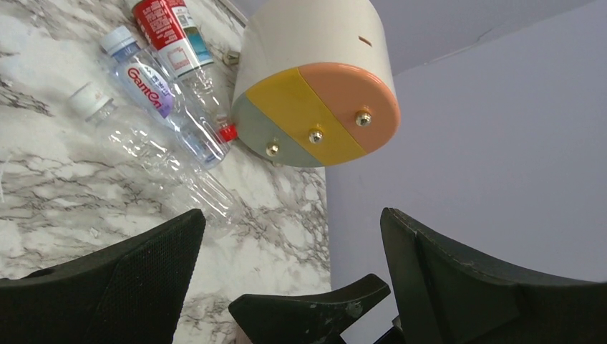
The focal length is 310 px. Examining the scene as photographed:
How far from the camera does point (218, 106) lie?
0.420 metres

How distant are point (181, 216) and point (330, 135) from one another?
35.3 cm

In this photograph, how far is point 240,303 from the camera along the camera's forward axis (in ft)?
0.594

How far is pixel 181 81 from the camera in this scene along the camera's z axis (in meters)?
0.390

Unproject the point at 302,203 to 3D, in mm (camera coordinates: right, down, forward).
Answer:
(-8, 57, 649)

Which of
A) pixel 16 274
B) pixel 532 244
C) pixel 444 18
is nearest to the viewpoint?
pixel 16 274

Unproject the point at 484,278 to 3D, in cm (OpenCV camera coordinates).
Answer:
(3.9, 2.2, 6.7)

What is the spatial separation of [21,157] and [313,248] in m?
0.493

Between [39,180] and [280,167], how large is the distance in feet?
1.258

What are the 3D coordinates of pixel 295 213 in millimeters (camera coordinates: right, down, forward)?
(-22, 75, 614)

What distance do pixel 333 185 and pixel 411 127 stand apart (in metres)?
0.236

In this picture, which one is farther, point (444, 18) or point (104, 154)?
point (444, 18)

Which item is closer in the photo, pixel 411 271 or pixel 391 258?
pixel 411 271

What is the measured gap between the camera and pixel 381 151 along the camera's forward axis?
2.513 ft

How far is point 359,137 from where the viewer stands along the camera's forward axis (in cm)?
47.1

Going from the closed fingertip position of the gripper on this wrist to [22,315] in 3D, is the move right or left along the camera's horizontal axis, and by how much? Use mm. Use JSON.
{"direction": "left", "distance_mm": 43}

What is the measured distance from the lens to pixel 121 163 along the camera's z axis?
1.097 feet

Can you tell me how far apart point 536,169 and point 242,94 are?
0.559 meters

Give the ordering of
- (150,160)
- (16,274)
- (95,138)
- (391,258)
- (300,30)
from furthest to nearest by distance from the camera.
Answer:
(300,30)
(150,160)
(95,138)
(16,274)
(391,258)

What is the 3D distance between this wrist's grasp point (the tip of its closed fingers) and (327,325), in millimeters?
110

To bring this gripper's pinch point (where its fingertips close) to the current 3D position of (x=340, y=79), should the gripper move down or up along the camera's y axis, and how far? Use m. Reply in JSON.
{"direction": "up", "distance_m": 0.133}

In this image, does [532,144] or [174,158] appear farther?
[532,144]

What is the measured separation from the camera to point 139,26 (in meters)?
0.391

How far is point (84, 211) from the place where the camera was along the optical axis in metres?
0.294

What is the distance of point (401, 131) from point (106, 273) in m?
0.747

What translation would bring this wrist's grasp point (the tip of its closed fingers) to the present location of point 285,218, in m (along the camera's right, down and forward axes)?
(-0.032, 0.062, 0.432)

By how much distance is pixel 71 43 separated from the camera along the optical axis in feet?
1.039
